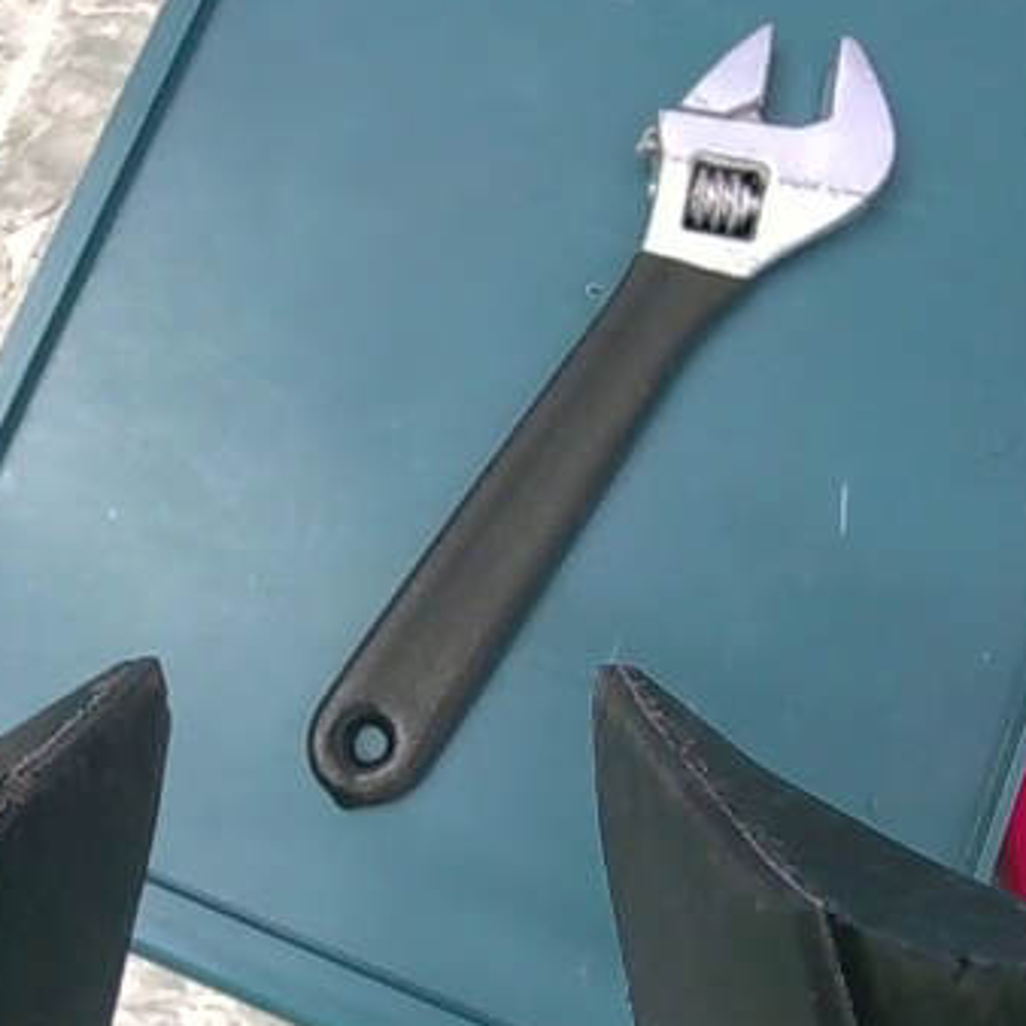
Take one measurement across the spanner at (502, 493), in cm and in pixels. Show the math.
Real size ~ 18.8 cm
Opposite edges: (309, 742), (854, 43)
Size in pixels = sqrt((854 - 309)**2 + (742 - 43)**2) = 886 px
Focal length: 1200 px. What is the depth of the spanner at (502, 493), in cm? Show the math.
Depth = focal length * real size / size in pixels = 1200 * 18.8 / 886 = 25.5 cm
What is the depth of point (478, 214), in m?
0.262
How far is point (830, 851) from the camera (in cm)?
8.6
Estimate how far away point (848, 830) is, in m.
0.092
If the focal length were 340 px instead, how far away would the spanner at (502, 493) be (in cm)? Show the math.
Depth = focal length * real size / size in pixels = 340 * 18.8 / 886 = 7.2 cm
